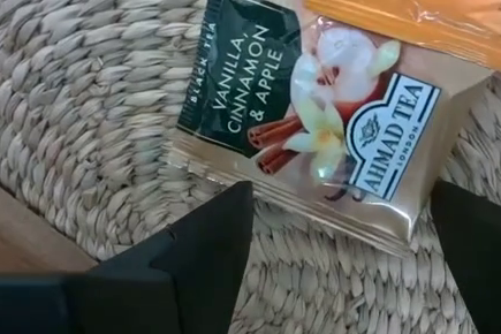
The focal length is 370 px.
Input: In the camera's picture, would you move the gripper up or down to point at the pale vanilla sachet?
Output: I'd say up.
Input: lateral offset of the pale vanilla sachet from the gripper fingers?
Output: Approximately 0.6 centimeters to the left.
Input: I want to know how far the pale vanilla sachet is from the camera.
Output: That's 9.9 centimeters.
